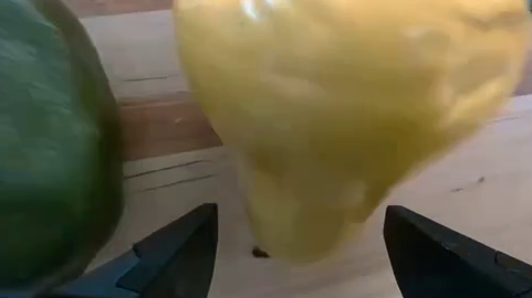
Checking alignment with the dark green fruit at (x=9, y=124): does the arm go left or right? left
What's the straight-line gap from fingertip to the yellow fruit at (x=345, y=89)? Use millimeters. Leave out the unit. 52
